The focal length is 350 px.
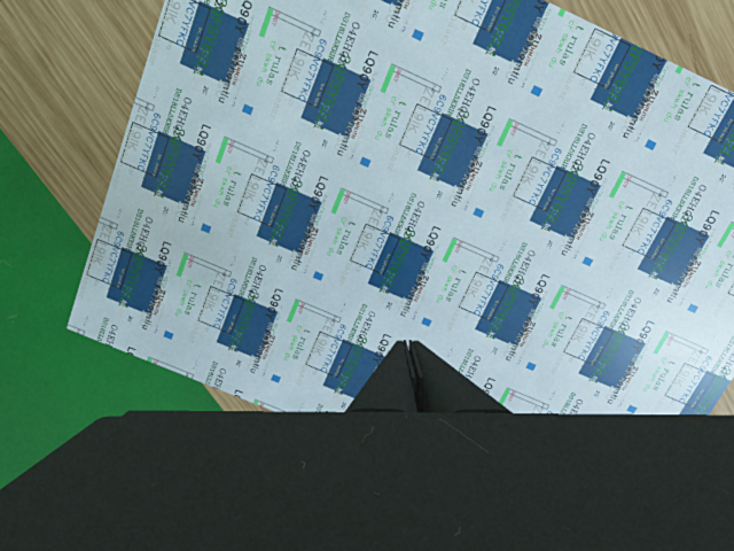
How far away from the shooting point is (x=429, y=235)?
154 mm

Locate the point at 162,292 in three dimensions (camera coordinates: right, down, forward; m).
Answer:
(-0.094, 0.008, 0.159)

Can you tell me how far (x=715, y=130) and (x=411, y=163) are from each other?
0.420 ft

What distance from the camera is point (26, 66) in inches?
5.69

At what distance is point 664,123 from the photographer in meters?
0.145

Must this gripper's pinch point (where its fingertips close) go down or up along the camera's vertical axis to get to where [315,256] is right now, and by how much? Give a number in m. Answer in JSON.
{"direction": "up", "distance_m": 0.036}

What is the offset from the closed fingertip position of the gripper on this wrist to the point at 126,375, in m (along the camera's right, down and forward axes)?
(-0.128, 0.020, 0.059)

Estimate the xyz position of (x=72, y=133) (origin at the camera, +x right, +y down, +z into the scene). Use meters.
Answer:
(-0.127, -0.061, 0.149)

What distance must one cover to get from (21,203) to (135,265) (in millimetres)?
56

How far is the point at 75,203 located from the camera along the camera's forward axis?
0.503 feet

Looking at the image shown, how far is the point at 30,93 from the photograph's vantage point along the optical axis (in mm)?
146

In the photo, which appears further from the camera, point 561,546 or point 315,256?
point 315,256

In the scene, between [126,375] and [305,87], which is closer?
[305,87]

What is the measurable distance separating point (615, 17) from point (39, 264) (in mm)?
270

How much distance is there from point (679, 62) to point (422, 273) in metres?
0.135

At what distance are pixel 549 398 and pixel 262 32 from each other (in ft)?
0.678

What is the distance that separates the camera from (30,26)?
0.466ft

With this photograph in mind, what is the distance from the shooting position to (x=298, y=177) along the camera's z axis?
15.0 cm

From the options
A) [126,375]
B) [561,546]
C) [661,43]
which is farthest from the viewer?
[126,375]

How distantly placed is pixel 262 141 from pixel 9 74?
0.109 m

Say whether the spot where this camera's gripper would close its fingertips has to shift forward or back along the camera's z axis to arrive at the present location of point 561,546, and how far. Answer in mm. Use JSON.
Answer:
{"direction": "back", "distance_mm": 74}

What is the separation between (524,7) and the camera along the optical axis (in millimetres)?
139

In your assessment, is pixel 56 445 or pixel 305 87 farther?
pixel 56 445

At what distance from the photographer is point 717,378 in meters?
0.163

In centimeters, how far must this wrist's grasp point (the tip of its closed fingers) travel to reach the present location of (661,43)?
16.6

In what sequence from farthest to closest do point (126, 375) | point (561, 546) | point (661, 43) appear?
point (126, 375)
point (661, 43)
point (561, 546)

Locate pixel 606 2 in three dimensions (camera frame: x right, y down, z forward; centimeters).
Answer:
(9.6, -10.9, 13.8)
